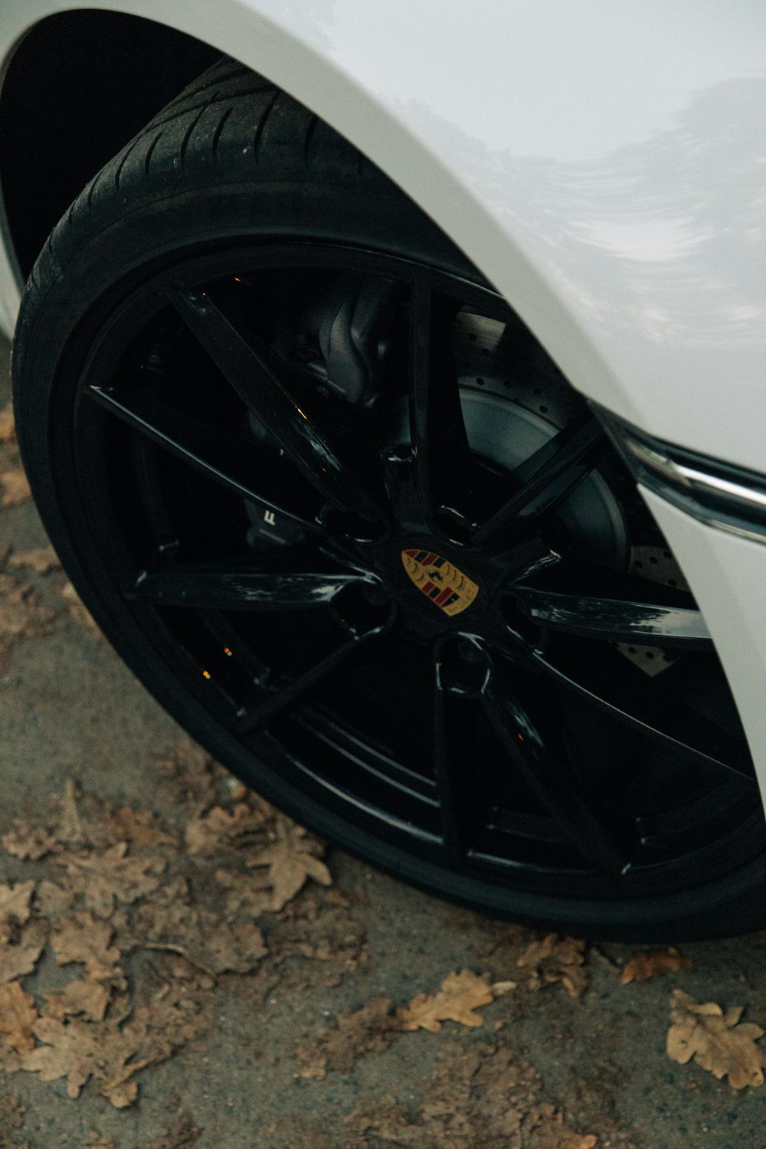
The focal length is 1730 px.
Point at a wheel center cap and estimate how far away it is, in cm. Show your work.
Pixel: (440, 581)
Edges: (402, 551), (469, 604)
Apparent size = √((469 − 402)² + (604 − 551)²) = 85 px
Actual size ≈ 6.2 cm
Distance = focal length × actual size / apparent size = 1730 × 6.2 / 85 = 126.2 cm
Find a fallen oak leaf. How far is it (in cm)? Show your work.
Pixel: (451, 1002)
Edges: (397, 1022), (513, 981)
Apparent size = √((513 − 397)² + (1022 − 981)²) = 123 px
Actual size ≈ 10.0 cm
Distance = focal length × actual size / apparent size = 1730 × 10.0 / 123 = 140.7 cm
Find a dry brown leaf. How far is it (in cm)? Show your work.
Pixel: (112, 1045)
Edges: (21, 1066), (202, 1020)
Apparent size = √((202 − 21)² + (1066 − 1020)²) = 187 px
Actual size ≈ 15.0 cm
Distance = focal length × actual size / apparent size = 1730 × 15.0 / 187 = 138.8 cm
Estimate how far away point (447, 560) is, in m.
1.229
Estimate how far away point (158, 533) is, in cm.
140.6
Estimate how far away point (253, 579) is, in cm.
134.5
